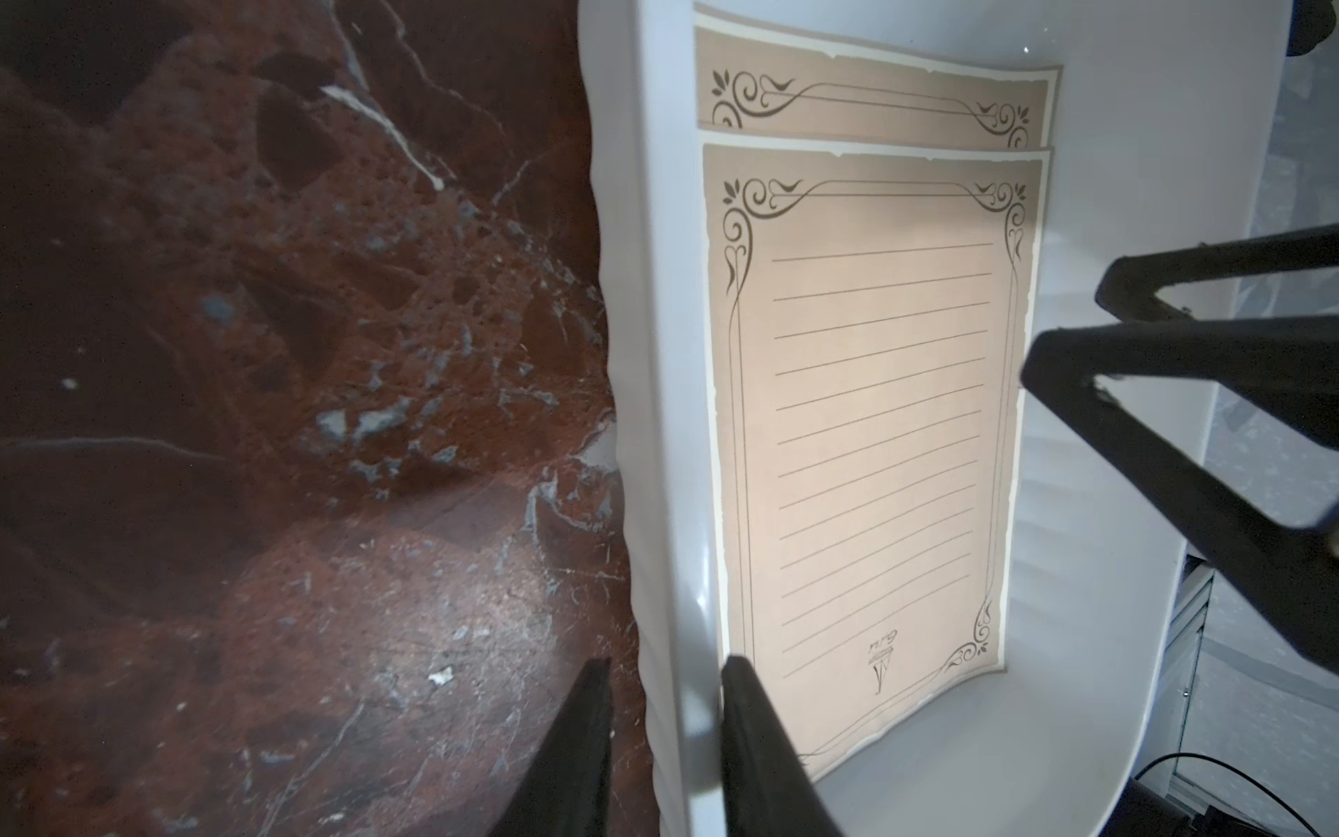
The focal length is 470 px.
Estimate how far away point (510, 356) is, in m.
0.127
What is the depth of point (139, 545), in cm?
9.8
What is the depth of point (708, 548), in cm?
8.7
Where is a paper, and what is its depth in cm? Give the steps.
Position in the image: (872, 251)
Opposite edges: (835, 763), (874, 145)
Apparent span = sqrt((874 - 835)^2 + (763 - 145)^2) = 619 px
True span ≈ 24.8 cm
Distance from the camera = focal length * true span / apparent span = 470 * 24.8 / 619 = 18.8 cm
